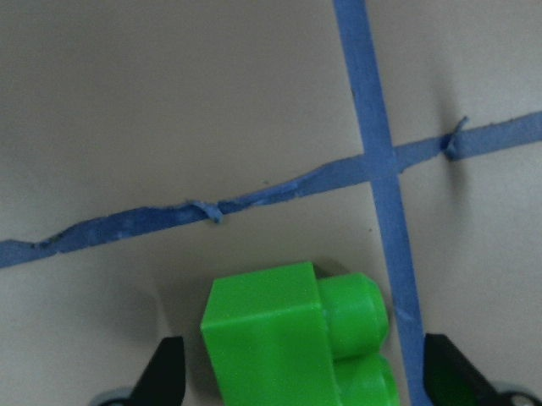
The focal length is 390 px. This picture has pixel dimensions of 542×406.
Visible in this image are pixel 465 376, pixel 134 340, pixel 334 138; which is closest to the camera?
pixel 465 376

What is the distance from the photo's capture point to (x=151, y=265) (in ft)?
0.486

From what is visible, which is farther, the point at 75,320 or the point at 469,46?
the point at 75,320

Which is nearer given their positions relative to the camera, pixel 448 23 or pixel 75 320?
pixel 448 23

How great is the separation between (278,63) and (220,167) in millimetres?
40

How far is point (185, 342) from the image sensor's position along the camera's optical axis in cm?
15.8

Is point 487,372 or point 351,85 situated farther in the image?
point 487,372

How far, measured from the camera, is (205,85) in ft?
0.428

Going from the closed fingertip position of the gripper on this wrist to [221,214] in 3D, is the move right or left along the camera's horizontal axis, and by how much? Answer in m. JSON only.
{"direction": "left", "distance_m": 0.030}

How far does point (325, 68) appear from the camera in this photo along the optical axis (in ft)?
0.423

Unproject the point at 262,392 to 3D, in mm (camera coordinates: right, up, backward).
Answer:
(-3, -61, -125)

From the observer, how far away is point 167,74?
129 millimetres

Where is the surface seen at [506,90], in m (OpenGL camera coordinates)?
(0.078, 0.037, -0.131)

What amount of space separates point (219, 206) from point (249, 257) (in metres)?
0.022

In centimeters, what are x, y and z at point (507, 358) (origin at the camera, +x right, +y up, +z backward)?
(9.6, -6.3, -16.0)

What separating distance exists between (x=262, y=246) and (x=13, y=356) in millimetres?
113

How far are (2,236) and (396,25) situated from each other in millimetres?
157

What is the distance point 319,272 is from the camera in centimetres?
14.9

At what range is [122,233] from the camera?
0.145 meters

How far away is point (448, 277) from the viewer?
0.149m

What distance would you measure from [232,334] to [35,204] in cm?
8.6

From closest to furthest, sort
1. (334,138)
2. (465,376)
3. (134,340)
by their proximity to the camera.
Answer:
(465,376) → (334,138) → (134,340)

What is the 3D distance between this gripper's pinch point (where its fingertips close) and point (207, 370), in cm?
4.0

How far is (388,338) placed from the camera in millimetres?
156

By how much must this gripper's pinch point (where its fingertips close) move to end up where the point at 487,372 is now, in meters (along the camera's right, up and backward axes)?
(0.077, -0.012, -0.001)
